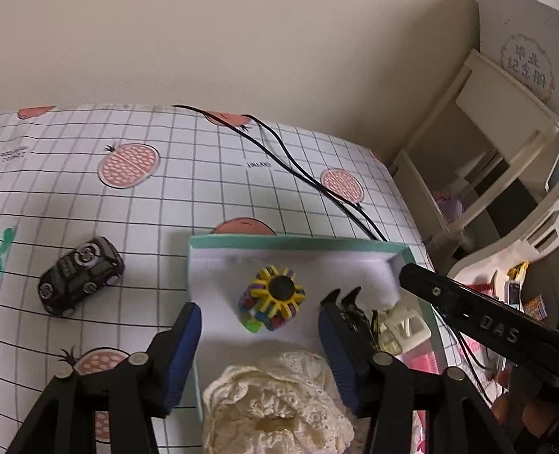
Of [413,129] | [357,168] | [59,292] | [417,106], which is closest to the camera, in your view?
[59,292]

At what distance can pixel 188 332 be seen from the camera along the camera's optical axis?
90mm

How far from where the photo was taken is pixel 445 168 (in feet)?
1.777

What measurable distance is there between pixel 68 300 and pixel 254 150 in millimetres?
258

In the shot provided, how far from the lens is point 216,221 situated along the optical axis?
233 mm

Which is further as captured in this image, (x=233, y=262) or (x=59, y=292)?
(x=233, y=262)

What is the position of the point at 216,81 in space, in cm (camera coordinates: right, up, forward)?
(-8.7, 21.4, 33.4)

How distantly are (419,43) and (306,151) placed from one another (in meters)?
0.287

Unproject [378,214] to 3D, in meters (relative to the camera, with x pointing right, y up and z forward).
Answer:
(0.133, 0.018, 0.335)

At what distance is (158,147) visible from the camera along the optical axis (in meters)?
0.260

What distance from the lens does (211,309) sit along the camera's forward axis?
0.181 m

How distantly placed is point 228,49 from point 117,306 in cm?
33.9

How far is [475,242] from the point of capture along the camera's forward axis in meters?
0.572

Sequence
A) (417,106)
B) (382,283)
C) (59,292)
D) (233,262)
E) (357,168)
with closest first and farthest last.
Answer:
(59,292) → (233,262) → (382,283) → (357,168) → (417,106)

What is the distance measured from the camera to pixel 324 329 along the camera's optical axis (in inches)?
4.13

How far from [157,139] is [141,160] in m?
0.042

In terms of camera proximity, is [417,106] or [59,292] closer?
[59,292]

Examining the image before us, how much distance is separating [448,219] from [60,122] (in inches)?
25.42

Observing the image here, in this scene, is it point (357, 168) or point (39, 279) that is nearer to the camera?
point (39, 279)

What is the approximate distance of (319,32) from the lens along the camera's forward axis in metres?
0.296

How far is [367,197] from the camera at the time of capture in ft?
1.133

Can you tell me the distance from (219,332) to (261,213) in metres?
0.125

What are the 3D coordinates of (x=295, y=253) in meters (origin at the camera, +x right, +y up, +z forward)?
(0.015, -0.024, 0.229)
